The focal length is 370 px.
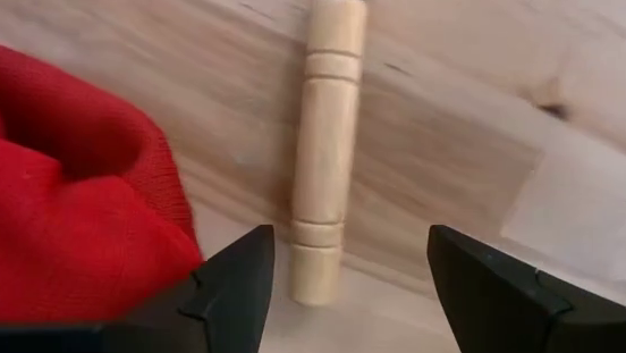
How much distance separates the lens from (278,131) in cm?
12.7

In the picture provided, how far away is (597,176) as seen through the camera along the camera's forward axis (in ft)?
0.44

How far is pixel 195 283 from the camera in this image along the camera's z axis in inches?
2.72

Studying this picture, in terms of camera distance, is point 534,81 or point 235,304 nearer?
point 235,304

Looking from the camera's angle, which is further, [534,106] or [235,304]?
[534,106]

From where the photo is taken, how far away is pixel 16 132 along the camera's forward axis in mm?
105

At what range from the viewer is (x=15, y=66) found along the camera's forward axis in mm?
102

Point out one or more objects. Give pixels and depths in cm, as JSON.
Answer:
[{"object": "wooden tool handle", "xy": [326, 151], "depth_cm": 11.8}]

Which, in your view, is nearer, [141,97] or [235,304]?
[235,304]

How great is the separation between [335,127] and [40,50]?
3.89 inches

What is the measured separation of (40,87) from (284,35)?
0.236 feet

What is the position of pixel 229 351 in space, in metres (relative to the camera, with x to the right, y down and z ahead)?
(-0.015, 0.032, 0.067)

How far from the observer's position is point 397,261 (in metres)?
0.14

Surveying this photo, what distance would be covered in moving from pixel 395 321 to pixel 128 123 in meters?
0.12

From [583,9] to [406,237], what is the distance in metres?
0.10

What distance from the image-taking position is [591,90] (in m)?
0.13

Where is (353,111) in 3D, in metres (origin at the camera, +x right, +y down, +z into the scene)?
(0.013, -0.021, 0.118)

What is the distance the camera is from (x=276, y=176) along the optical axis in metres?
0.13
